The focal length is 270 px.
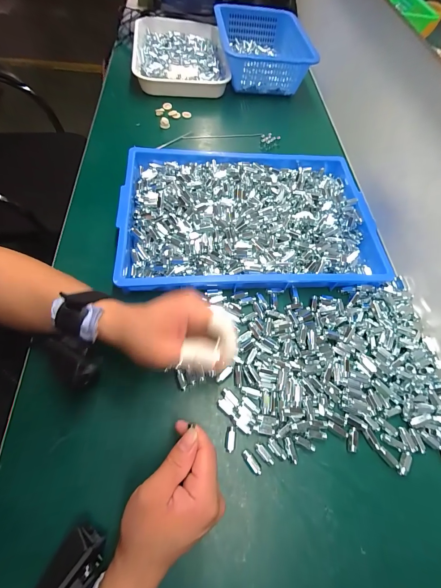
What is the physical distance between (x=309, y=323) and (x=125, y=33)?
993 millimetres

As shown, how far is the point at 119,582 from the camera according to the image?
227 mm

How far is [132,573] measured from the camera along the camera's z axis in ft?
0.746

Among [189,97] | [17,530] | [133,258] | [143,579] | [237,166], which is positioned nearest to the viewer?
[143,579]

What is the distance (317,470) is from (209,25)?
3.685ft

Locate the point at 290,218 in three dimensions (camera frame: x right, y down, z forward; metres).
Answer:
(0.121, -0.131, 0.462)

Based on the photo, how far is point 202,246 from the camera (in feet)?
1.375

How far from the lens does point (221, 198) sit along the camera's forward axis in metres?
0.463

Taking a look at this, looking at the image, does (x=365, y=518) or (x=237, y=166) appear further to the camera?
(x=237, y=166)

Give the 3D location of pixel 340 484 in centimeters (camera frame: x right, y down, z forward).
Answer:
(14.3, 22.8, 32.9)

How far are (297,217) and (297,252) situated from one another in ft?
0.238

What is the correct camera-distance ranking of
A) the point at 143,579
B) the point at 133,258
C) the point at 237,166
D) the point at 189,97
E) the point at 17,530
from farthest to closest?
the point at 189,97 > the point at 237,166 > the point at 133,258 > the point at 17,530 > the point at 143,579

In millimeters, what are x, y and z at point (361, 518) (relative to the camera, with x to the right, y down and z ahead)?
(163, 259, 318)

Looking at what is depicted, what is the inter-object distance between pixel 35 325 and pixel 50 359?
0.063 meters

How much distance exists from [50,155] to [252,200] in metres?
1.029

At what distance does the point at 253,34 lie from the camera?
773 millimetres

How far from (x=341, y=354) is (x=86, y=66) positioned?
280.8cm

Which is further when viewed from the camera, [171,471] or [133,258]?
[133,258]

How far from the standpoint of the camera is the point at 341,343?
0.397m

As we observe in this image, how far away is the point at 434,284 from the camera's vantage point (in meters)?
0.410

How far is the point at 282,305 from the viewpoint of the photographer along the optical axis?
421 millimetres

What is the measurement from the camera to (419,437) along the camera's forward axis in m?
0.352

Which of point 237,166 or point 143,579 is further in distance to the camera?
point 237,166
